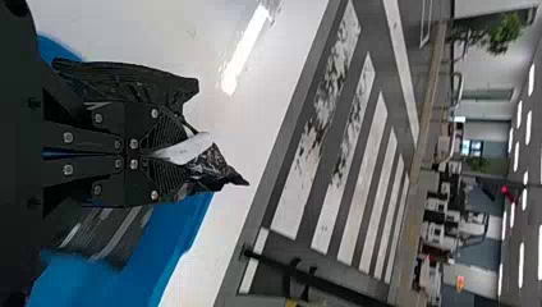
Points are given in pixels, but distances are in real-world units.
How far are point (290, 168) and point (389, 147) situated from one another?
2.88 m

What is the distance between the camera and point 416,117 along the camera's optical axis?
611.7 cm

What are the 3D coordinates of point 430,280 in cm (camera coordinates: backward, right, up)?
(-800.8, 450.3, -374.3)

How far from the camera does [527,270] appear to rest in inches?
286.94

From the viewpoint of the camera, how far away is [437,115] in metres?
7.32

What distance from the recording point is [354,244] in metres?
3.51

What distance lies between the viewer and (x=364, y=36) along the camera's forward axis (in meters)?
3.08

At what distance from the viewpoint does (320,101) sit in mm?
2362

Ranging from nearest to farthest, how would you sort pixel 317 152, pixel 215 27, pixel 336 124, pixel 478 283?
pixel 215 27 < pixel 317 152 < pixel 336 124 < pixel 478 283

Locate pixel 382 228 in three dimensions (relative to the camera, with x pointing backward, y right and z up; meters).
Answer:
(-4.657, 1.809, -1.282)

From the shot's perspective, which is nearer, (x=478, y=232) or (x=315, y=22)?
(x=315, y=22)

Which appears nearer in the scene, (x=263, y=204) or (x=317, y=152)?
(x=263, y=204)

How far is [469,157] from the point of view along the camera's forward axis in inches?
442.46

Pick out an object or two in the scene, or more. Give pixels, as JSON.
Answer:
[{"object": "crumpled black packet", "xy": [220, 169]}]

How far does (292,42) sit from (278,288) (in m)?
1.97

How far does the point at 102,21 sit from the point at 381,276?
564.1cm

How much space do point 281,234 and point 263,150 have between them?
164.0cm

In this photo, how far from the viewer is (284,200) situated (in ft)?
6.76
